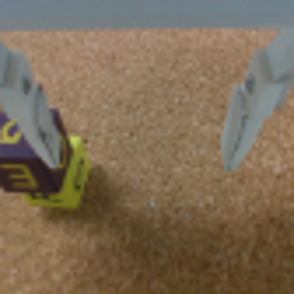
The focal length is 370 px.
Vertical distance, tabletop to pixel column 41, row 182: 4.6 cm
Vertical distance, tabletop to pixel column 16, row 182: 4.6 cm
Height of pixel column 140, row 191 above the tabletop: 0.0 cm
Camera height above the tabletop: 21.1 cm
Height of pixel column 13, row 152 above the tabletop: 6.9 cm
